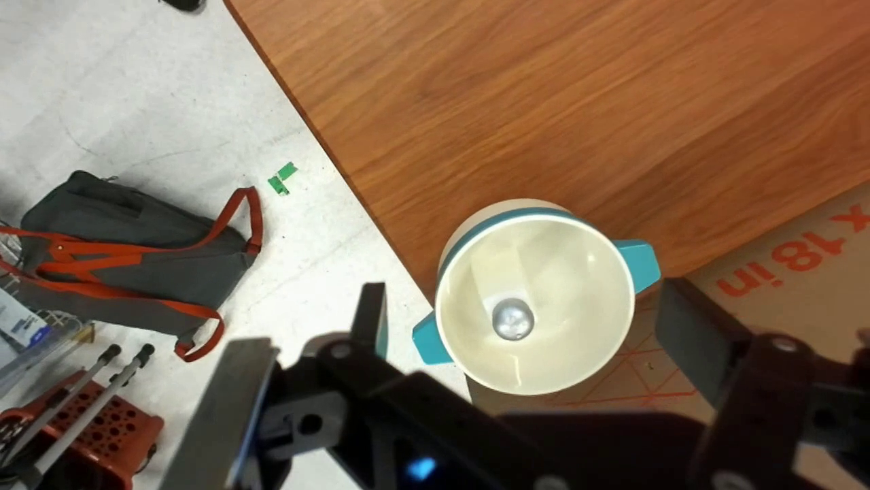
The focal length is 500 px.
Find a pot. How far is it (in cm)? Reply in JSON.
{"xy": [584, 299], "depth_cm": 36.3}
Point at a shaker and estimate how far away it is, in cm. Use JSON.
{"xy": [504, 288], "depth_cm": 31.6}
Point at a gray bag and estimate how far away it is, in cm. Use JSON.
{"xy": [155, 273], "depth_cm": 98.7}
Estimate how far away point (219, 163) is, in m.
1.079
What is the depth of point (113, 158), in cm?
107.6
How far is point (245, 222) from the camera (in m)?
1.105
